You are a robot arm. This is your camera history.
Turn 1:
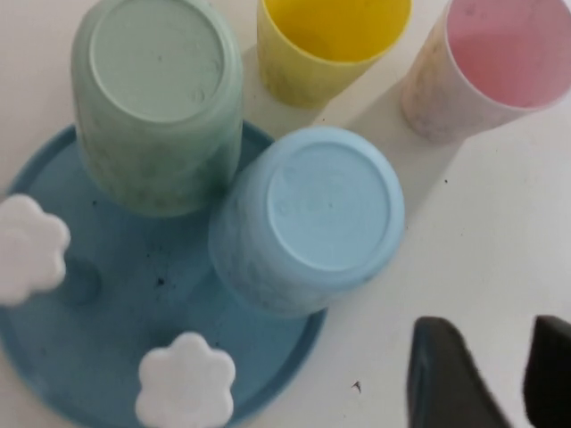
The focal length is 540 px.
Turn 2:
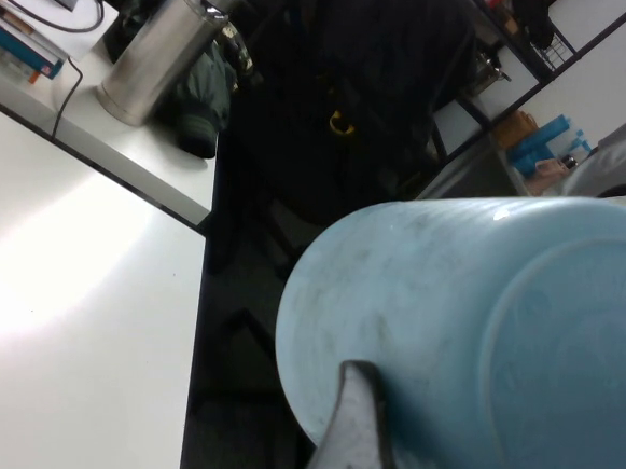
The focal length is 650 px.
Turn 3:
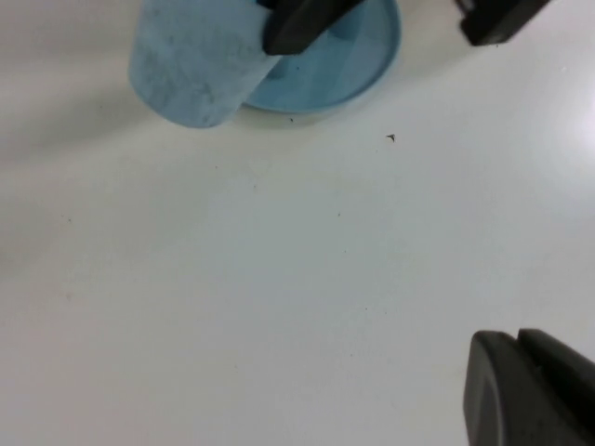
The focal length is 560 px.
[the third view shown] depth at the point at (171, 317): 32.0 cm
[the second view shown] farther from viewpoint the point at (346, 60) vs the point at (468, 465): the point at (346, 60)
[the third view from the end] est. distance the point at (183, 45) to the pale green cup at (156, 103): 2.5 cm
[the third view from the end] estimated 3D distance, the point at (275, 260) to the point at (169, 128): 6.1 cm
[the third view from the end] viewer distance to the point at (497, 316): 36.4 cm
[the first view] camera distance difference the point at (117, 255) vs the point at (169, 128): 11.7 cm
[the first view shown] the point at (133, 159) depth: 20.6 cm
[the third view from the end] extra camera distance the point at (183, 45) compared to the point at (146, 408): 3.1 cm
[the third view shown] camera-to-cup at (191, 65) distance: 27.9 cm
